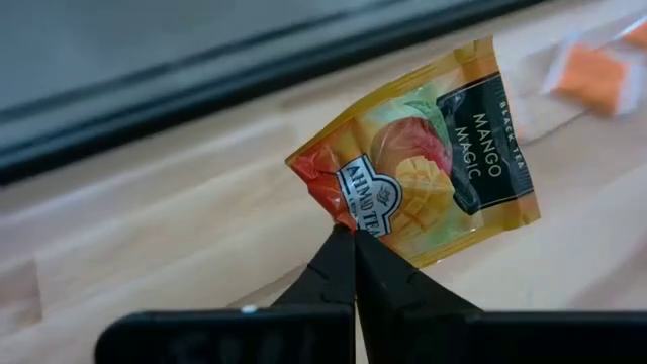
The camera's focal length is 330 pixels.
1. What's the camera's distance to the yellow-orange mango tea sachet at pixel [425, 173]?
around 11.6 centimetres
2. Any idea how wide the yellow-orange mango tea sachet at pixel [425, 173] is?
around 7.4 centimetres
